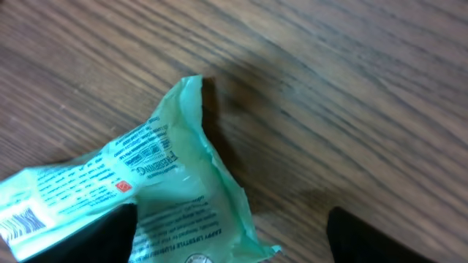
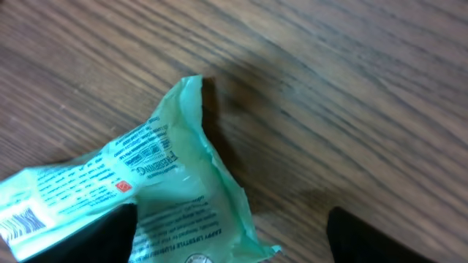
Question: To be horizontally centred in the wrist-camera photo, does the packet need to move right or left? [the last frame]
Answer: right

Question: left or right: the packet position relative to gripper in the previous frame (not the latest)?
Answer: left

